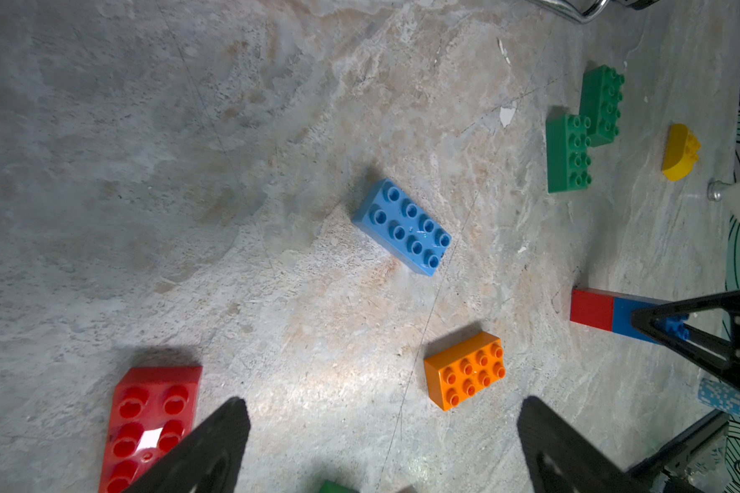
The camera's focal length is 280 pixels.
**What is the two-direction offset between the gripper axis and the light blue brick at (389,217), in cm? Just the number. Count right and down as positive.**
[0.4, -2.4]

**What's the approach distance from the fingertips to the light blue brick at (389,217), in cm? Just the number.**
10.4

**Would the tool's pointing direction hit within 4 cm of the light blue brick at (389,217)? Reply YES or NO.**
YES.

